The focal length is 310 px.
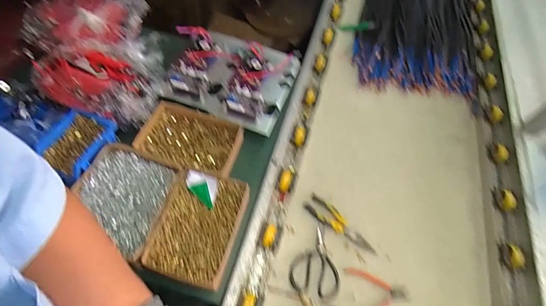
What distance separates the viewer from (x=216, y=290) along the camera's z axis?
1.885 feet

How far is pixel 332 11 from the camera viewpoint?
1.154 m

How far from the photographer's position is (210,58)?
0.831 metres

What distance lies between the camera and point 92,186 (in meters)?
0.633

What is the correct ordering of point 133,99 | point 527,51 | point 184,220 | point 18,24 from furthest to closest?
point 527,51, point 18,24, point 133,99, point 184,220

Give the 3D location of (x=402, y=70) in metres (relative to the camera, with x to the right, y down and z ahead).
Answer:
(0.448, -0.283, 1.063)

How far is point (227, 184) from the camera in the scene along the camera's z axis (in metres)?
0.652

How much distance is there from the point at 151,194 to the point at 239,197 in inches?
7.44

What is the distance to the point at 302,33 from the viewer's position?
1.673 m

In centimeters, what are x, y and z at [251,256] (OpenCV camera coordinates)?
(-4.6, 21.8, 64.8)

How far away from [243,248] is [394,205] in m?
0.466

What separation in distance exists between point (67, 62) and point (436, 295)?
3.382ft

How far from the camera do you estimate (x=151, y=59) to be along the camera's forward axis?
2.612 ft

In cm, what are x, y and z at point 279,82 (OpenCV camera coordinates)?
(1.6, -18.4, 80.2)

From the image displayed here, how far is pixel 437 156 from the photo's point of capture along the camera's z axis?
2.902ft

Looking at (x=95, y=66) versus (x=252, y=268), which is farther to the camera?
(x=95, y=66)

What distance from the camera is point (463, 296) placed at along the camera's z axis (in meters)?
0.716

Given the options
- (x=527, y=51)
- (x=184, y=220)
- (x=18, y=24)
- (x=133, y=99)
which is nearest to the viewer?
(x=184, y=220)

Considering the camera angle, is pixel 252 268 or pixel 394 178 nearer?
pixel 252 268

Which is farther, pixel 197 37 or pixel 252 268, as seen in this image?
pixel 197 37

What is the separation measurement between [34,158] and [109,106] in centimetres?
42.2

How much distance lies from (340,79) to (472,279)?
652mm

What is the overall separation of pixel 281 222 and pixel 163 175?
284mm
